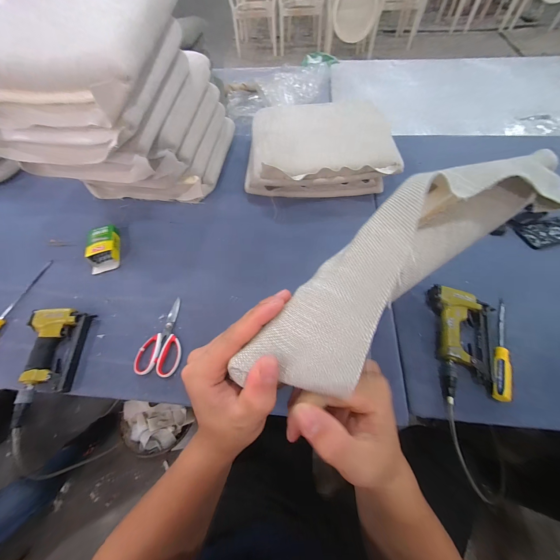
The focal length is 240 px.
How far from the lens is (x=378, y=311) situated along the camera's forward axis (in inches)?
6.70

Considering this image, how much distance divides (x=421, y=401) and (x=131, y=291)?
2.521ft

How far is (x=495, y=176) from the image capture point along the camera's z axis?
0.681 ft

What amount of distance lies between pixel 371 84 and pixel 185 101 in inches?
57.27

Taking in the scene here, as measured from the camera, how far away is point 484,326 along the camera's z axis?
1.875 feet

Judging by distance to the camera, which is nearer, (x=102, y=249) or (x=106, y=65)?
(x=106, y=65)

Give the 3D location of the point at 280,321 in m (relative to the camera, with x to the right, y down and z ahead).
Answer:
(0.001, 0.034, 0.197)

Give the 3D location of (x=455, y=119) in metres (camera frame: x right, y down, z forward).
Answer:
(1.032, -0.939, 1.424)

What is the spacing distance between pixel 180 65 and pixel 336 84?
1.356 m

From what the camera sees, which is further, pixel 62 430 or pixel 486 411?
pixel 62 430

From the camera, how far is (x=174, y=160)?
710 mm

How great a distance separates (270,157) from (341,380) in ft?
2.338

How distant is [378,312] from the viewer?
17.0 centimetres

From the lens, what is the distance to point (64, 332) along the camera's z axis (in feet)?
1.980

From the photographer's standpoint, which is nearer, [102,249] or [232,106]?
[102,249]

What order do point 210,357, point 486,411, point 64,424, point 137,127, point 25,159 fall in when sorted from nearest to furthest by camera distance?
1. point 210,357
2. point 486,411
3. point 137,127
4. point 25,159
5. point 64,424

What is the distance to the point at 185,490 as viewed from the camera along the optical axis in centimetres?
25.0

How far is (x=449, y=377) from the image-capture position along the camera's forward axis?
1.708 feet

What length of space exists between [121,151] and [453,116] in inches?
70.45

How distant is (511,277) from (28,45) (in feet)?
4.620

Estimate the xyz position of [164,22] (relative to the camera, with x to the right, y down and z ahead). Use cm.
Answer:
(-28.5, -63.7, 60.1)

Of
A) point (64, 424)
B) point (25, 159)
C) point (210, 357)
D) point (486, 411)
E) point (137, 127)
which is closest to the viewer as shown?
point (210, 357)

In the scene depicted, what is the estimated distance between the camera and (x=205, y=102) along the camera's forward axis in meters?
0.832
